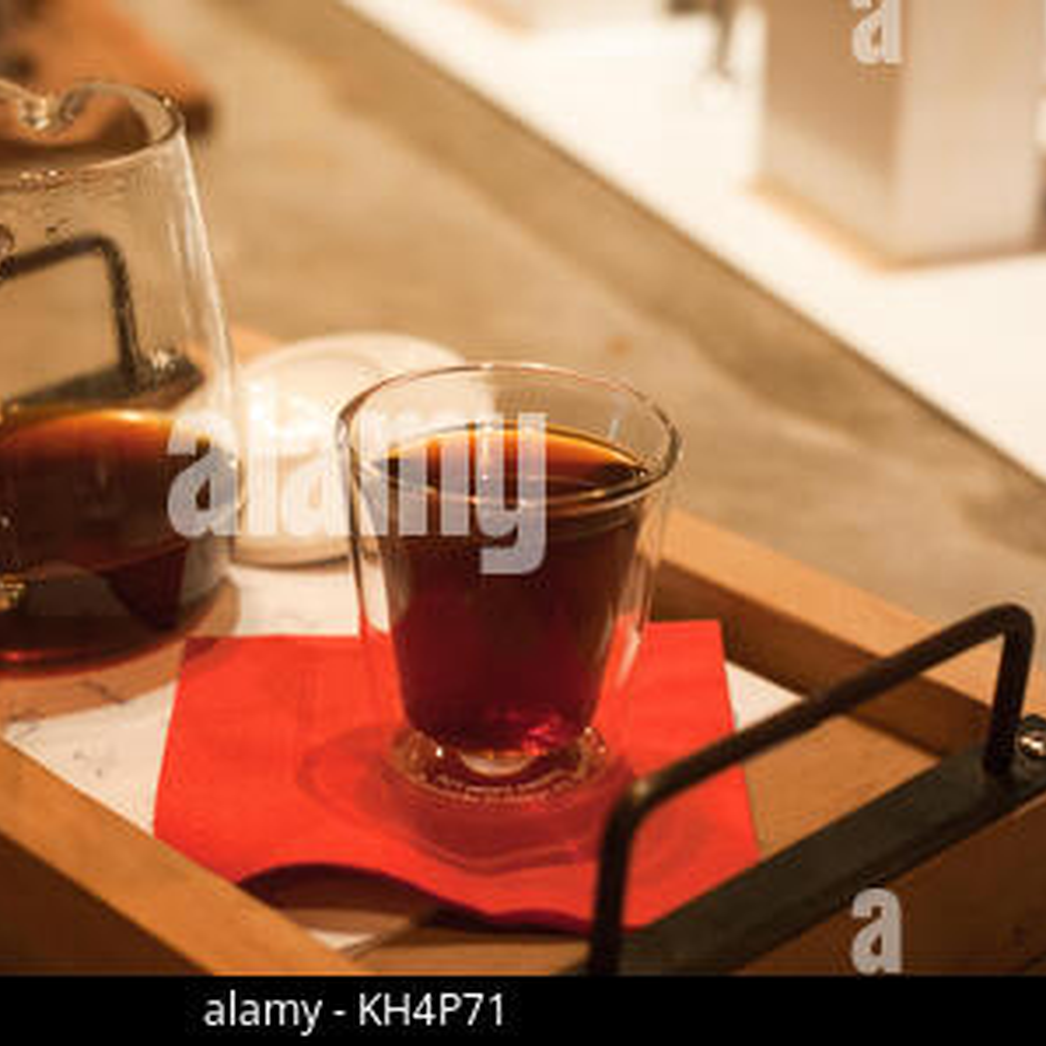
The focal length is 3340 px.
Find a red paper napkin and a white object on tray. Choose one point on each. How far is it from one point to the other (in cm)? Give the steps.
Red paper napkin: pixel (484, 862), depth ≈ 74.5 cm
White object on tray: pixel (309, 439), depth ≈ 90.7 cm
Gap across the image ≈ 10.7 cm
Depth gap = 90.7 - 74.5 = 16.2 cm
Straight-line distance = √(gap across the image² + depth gap²) = √(10.7² + 16.2²) = 19.4 cm
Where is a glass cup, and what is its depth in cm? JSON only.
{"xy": [502, 564], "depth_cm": 74.1}
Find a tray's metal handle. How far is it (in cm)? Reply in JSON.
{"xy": [848, 837], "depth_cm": 72.5}
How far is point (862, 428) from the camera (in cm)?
103.1
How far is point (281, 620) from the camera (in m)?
0.855
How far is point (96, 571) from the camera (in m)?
0.810
